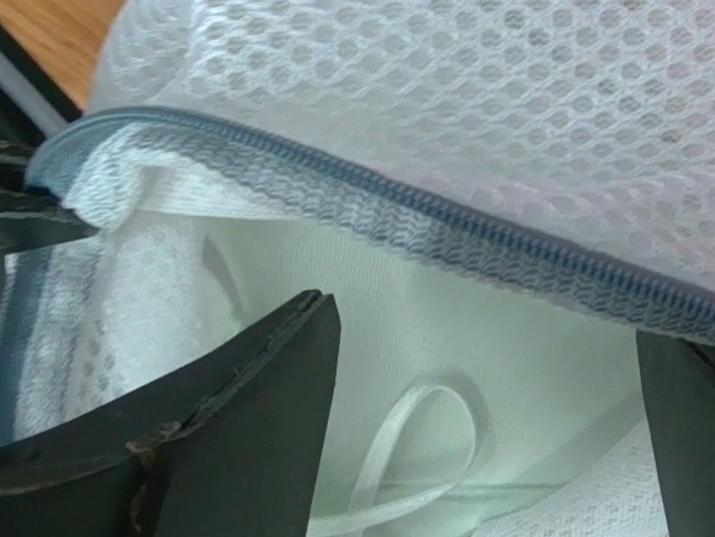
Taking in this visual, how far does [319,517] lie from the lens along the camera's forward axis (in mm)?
191

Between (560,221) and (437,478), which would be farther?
(437,478)

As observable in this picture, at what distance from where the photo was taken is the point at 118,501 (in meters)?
0.07

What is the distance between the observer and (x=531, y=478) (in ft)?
0.59

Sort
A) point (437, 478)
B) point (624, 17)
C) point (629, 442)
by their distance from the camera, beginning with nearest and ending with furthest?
point (624, 17), point (629, 442), point (437, 478)

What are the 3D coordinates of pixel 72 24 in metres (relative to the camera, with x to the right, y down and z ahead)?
(-0.087, -0.076, 0.259)

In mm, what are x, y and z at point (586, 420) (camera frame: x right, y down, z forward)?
(51, 34, 174)

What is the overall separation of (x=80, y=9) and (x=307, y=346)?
6.66 inches

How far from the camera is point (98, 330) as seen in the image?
0.519 ft

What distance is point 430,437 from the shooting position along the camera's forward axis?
186 mm

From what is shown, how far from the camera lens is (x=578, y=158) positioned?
0.344ft

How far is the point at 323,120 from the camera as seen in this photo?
0.11 metres

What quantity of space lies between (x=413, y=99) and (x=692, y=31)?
0.04 meters

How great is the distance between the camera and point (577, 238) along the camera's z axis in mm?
96

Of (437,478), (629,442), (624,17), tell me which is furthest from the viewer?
(437,478)

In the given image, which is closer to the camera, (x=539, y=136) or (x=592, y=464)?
(x=539, y=136)

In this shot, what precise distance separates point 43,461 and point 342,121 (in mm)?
56

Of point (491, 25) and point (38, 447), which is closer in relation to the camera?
point (38, 447)

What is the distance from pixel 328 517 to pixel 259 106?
11.0 centimetres

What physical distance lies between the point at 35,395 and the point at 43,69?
0.15m

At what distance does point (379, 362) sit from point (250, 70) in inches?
3.45

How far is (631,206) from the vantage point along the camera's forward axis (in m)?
0.10

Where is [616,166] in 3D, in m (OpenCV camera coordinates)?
(0.035, -0.014, 0.104)
